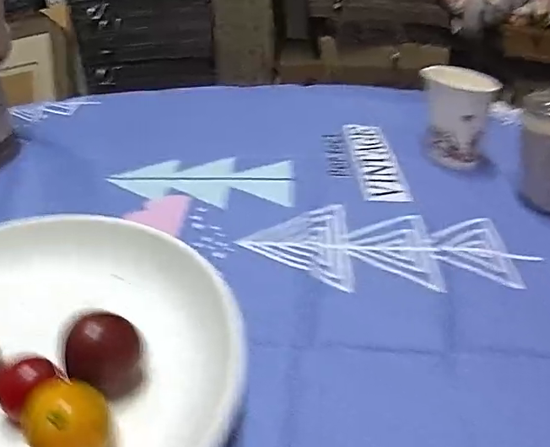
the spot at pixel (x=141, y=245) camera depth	30 cm.
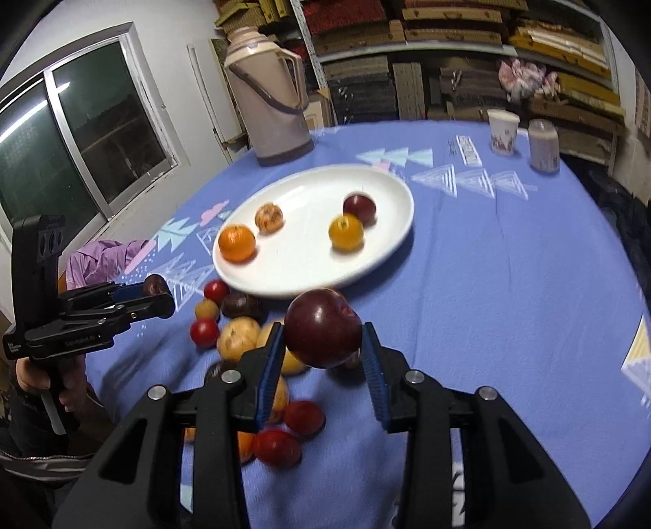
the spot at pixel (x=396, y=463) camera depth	12 cm.
